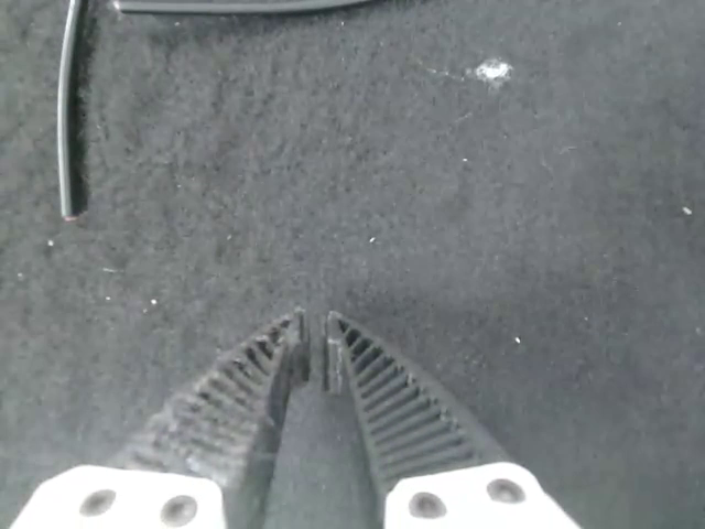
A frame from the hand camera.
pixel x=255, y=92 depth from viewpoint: 14 cm
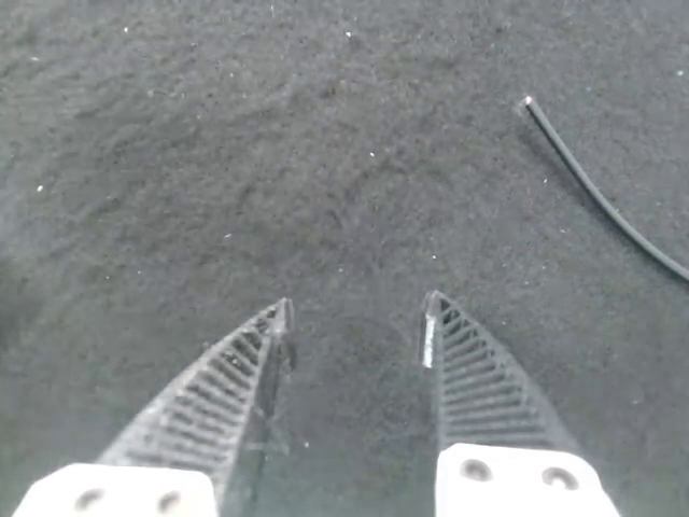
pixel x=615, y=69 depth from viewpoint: 18 cm
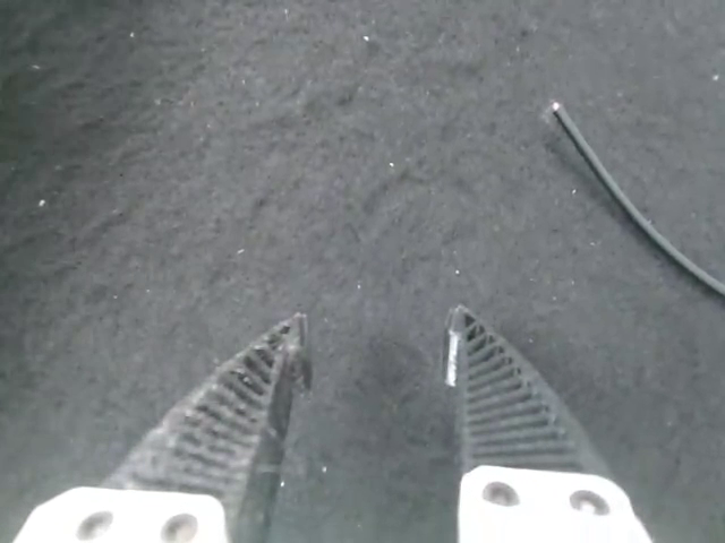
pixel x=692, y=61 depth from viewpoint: 18 cm
